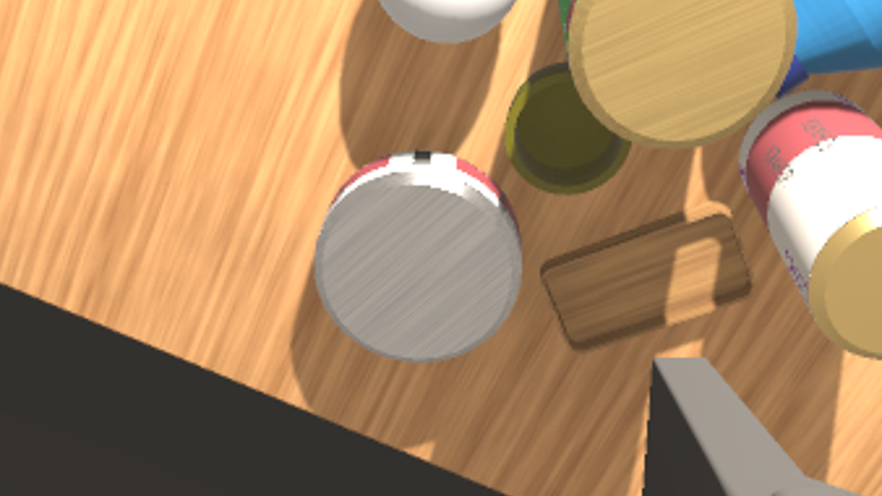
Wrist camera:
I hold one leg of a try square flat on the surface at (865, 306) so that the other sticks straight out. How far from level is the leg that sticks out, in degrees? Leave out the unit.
90
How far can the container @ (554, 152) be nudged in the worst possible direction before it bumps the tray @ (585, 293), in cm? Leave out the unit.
3.1
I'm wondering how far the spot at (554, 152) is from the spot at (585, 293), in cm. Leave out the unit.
6.6
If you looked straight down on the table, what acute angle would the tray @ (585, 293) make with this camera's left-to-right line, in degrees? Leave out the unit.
23
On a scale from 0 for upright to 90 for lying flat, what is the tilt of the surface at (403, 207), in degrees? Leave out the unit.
90
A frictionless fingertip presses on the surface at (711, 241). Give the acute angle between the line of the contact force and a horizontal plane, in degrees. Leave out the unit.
90
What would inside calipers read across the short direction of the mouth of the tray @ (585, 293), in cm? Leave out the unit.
4.0
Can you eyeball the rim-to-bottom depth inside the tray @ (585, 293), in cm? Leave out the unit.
0.9
